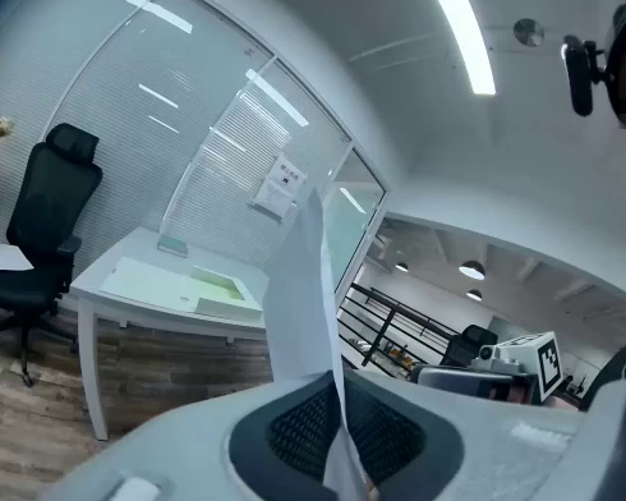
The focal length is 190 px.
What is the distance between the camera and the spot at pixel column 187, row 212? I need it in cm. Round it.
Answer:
131 centimetres.
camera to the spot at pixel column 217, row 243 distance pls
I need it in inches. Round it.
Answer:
59 inches.
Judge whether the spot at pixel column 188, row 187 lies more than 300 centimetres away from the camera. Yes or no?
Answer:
No.
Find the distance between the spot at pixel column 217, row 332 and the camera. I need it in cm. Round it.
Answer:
60 centimetres.
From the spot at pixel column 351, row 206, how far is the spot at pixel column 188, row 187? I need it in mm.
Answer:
1671 millimetres.
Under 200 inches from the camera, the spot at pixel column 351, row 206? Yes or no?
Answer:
Yes.
